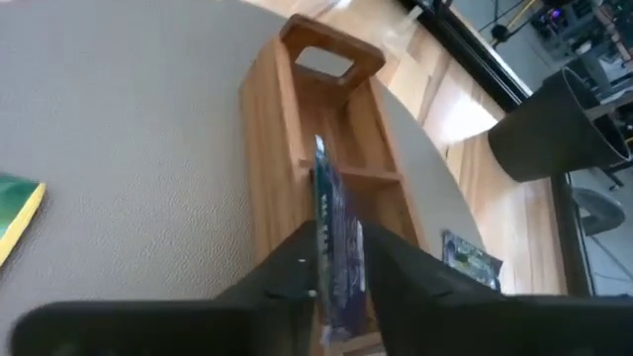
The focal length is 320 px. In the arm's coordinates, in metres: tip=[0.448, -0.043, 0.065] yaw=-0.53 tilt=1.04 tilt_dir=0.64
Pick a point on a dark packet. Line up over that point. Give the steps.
Dark packet: at (339, 228)
Spot straight below the gripper: (342, 235)
Offset right in the picture ~ -0.001 m
Offset up in the picture ~ 0.003 m
Picture right, in the arm's axes = (cos(yaw), sin(yaw)) = (cos(-0.53), sin(-0.53)) = (0.863, -0.506)
Picture up, in the arm's axes = (-sin(yaw), cos(yaw)) = (0.506, 0.863)
Move = offset right * picture right + offset up * picture up = -0.001 * (0.863, -0.506) + 0.003 * (0.506, 0.863) = (0.001, 0.003) m
New position = tip + move = (0.448, -0.043) + (0.001, 0.003) = (0.449, -0.040) m
Distance to move = sqrt(0.001**2 + 0.003**2) = 0.003 m
Lined up to begin with (within 0.02 m)? 0.003 < 0.02, so yes
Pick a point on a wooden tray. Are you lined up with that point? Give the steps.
Wooden tray: at (323, 103)
Spot straight below the gripper: (342, 235)
Offset right in the picture ~ 0.031 m (measured in the arm's xy plane; from this camera angle, the point appears left of the landing spot)
Offset up in the picture ~ 0.124 m
Picture right, in the arm's axes = (cos(yaw), sin(yaw)) = (cos(-0.53), sin(-0.53)) = (0.863, -0.506)
Picture up, in the arm's axes = (-sin(yaw), cos(yaw)) = (0.506, 0.863)
Move = offset right * picture right + offset up * picture up = 0.031 * (0.863, -0.506) + 0.124 * (0.506, 0.863) = (0.089, 0.091) m
New position = tip + move = (0.448, -0.043) + (0.089, 0.091) = (0.537, 0.048) m
Distance to move = sqrt(0.089**2 + 0.091**2) = 0.127 m
Lined up (within 0.02 m)? 0.127 >= 0.02, so no
